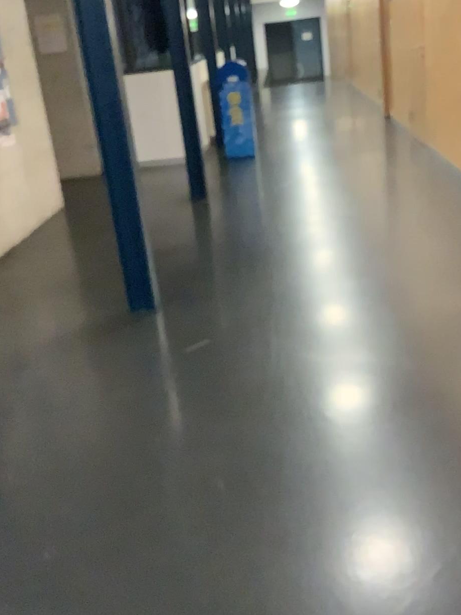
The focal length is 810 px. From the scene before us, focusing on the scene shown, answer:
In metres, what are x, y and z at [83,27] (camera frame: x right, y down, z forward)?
(-0.73, -1.39, 4.09)

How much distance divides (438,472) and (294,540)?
0.56 m

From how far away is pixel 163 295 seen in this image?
4706 mm

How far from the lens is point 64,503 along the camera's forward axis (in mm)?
2678

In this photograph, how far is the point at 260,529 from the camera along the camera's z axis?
2395 millimetres

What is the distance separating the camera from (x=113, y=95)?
419cm

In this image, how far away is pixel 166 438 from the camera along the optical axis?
9.91ft

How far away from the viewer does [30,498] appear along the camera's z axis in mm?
2732

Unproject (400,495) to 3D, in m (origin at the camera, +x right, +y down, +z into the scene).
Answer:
(0.52, 0.58, 2.47)

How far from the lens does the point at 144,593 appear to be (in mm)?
2176

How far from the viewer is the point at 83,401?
136 inches

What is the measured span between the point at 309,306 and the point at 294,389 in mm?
1000

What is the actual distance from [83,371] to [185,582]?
172 cm

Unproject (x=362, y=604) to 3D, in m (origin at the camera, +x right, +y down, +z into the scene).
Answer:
(0.33, 0.75, 2.02)

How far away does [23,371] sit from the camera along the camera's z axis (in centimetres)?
387
